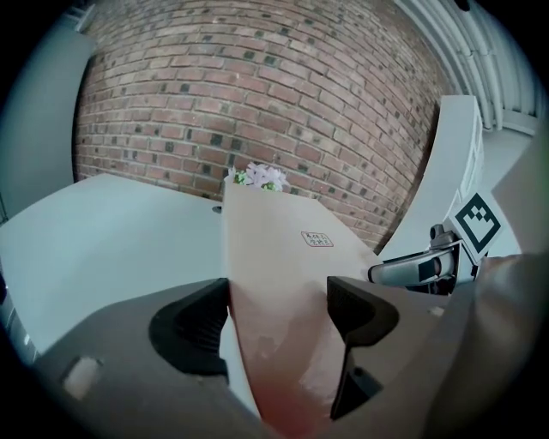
<question>hey which is further back, the spot at (349,111) or the spot at (283,257)
Answer in a sentence.</question>
<answer>Comparing how far the spot at (349,111) and the spot at (283,257) are from the camera, the farther is the spot at (349,111).</answer>
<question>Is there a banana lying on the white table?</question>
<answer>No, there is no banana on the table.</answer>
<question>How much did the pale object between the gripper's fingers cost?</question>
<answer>I can't tell its price from the photo.</answer>
<question>what depth is the spot at (395,185) at
In inches, please. Round it. Answer in a sentence.</question>
<answer>In this image, the depth of the spot at (395,185) is roughly 23 inches.</answer>
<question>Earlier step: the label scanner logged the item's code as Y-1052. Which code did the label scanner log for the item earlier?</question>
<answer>The scanner logged the code Y-1052.</answer>
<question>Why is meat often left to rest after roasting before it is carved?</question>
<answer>Resting helps the meat keep more of its juices when it is cut.</answer>
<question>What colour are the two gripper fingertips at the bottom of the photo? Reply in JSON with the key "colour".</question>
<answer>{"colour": "black"}</answer>
